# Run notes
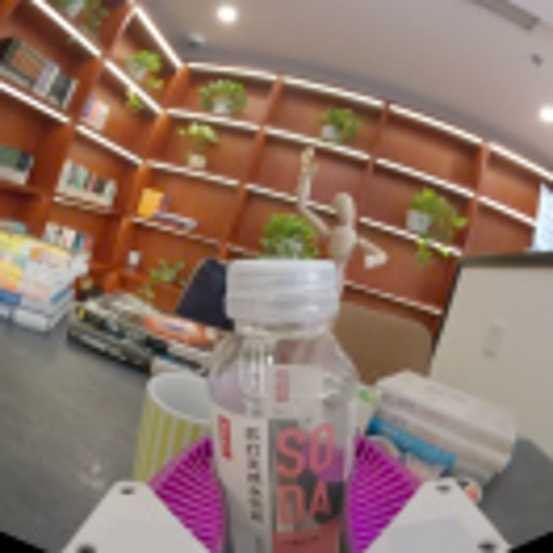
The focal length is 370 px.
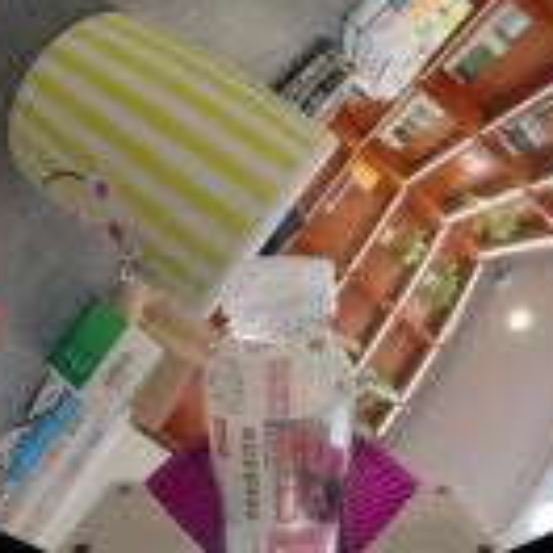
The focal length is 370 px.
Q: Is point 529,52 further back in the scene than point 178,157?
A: yes
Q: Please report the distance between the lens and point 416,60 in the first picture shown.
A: 192 cm
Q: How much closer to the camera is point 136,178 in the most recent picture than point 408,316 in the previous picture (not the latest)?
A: 246 cm
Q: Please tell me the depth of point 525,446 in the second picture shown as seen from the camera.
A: 141 cm
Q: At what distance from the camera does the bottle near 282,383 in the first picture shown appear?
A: 9 cm
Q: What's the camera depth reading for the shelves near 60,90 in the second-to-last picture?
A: 156 cm
